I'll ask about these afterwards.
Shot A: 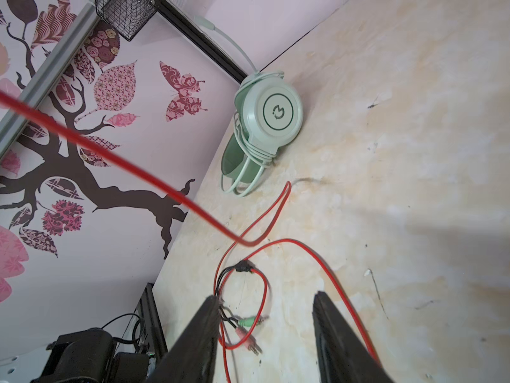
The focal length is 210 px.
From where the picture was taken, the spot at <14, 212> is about 54.1 cm away.
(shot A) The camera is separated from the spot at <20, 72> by 52.9 cm.
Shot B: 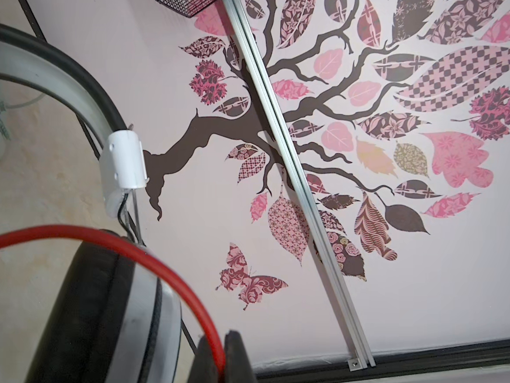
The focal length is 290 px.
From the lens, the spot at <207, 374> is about 7.5 cm away.
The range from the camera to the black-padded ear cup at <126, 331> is 10.3 cm.
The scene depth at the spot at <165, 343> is 11.8 cm.
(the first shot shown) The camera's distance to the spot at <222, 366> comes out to 27.4 cm.
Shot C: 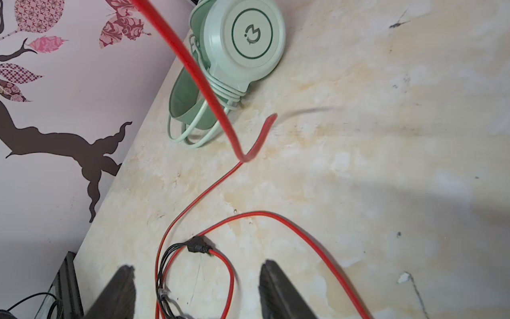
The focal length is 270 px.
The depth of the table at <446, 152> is 18.4 cm.
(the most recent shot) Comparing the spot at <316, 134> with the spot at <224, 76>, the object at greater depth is the spot at <224, 76>.
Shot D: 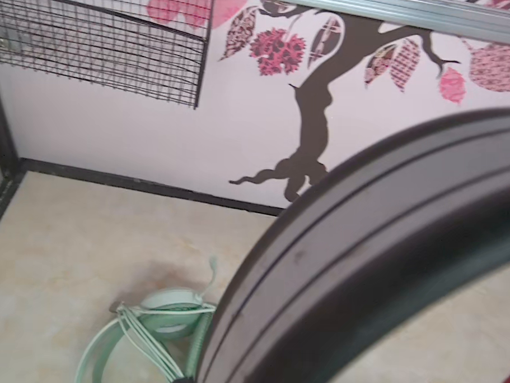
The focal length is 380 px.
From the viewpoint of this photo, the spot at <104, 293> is 59.3 cm away.
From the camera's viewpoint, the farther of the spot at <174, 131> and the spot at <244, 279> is the spot at <174, 131>.
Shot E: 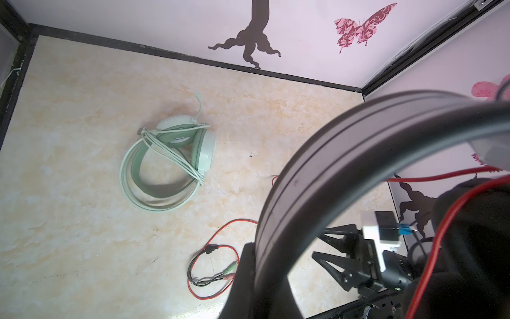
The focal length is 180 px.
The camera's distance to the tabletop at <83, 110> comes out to 42.7 cm.
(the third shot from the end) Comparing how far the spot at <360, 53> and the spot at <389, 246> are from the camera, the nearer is the spot at <389, 246>.
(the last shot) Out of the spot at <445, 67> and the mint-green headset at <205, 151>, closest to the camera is the mint-green headset at <205, 151>.
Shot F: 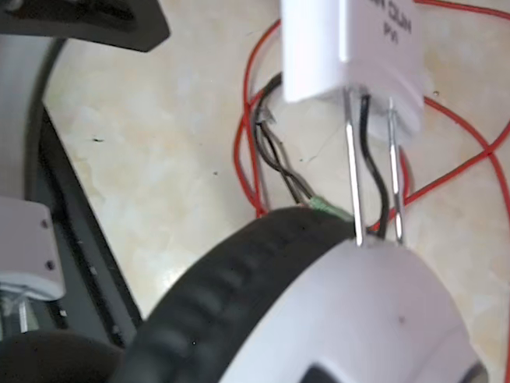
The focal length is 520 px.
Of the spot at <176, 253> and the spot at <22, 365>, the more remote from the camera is the spot at <176, 253>.
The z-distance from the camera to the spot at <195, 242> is 34.9 cm.
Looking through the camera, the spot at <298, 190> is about 33.4 cm away.
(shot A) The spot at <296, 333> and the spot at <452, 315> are 12.7 cm apart.
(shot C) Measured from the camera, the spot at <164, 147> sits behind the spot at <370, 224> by 26.9 cm.
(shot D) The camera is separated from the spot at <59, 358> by 51.9 cm.
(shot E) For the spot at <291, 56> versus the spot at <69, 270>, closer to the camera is the spot at <69, 270>.
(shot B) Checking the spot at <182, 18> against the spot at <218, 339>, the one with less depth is the spot at <218, 339>.
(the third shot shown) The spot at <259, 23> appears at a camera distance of 29.5 cm.
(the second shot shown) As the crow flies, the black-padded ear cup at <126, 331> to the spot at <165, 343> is 2.2 cm.
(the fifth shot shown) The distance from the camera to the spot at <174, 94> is 51.7 cm.
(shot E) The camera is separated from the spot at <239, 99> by 58.9 cm.
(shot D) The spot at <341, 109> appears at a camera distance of 67.5 cm.
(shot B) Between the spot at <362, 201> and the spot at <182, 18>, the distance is 52.0 cm.
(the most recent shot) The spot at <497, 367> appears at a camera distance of 27.0 cm.
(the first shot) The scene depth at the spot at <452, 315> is 12.9 cm.
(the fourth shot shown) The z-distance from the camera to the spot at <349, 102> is 66.6 cm.
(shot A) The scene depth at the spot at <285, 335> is 22.0 cm.
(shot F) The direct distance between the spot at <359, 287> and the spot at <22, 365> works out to 11.3 cm.
